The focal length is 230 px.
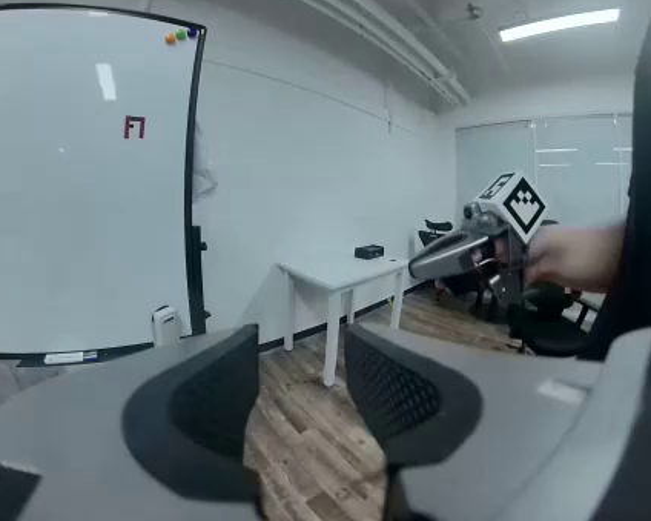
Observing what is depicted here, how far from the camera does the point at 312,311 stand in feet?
7.04

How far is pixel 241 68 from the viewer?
1.23 metres

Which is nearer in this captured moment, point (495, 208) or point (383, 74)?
point (495, 208)

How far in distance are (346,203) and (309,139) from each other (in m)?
0.69

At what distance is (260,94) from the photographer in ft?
4.49

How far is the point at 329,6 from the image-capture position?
1.16 m

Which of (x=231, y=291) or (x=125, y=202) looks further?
(x=231, y=291)

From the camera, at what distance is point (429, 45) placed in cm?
213.5

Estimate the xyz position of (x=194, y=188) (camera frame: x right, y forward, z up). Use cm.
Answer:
(-35.8, 54.8, 18.9)

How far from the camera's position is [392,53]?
1719 millimetres

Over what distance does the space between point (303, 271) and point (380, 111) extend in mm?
1973

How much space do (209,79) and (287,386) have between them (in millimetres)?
2181

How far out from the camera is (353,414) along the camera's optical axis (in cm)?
136.1

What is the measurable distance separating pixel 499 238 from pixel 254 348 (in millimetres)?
308

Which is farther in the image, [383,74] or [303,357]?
[383,74]

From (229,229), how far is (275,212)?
0.38m

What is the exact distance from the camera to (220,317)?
5.194ft

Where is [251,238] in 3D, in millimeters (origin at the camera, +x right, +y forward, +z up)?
(-531, 1599, 145)

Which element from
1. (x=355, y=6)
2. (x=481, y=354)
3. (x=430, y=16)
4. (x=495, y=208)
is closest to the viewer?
(x=481, y=354)

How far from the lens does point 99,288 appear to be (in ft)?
1.37

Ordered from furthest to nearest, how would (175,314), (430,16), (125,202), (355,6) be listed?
(430,16)
(355,6)
(175,314)
(125,202)

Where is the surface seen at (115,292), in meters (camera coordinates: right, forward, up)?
(-0.510, 0.449, -0.105)

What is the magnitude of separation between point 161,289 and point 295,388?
4.294ft
